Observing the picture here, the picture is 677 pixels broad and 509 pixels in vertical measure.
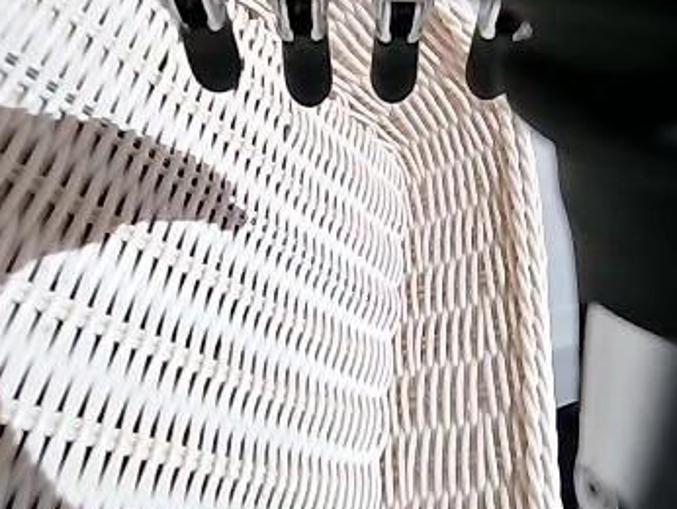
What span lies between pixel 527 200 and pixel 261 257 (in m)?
0.129

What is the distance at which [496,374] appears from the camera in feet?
0.830

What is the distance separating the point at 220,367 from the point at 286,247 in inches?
2.26

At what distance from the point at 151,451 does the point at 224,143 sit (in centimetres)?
11.0

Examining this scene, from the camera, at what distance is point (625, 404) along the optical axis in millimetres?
70

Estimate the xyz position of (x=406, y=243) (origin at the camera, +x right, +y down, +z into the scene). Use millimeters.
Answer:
(32, -5, 297)

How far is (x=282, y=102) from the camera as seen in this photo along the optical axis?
0.254 m

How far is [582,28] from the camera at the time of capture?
5.4cm

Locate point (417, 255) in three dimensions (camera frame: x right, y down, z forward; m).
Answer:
(0.038, 0.001, 0.293)

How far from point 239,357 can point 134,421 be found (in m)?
0.046

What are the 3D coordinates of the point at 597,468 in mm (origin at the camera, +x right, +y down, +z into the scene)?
(32, 27, 78)

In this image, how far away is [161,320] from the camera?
0.190 meters

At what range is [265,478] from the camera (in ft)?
0.690

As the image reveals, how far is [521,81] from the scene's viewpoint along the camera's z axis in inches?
2.45

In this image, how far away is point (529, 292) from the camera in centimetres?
26.2

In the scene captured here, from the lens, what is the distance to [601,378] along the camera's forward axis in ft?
0.234

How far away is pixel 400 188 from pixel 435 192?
0.017 metres
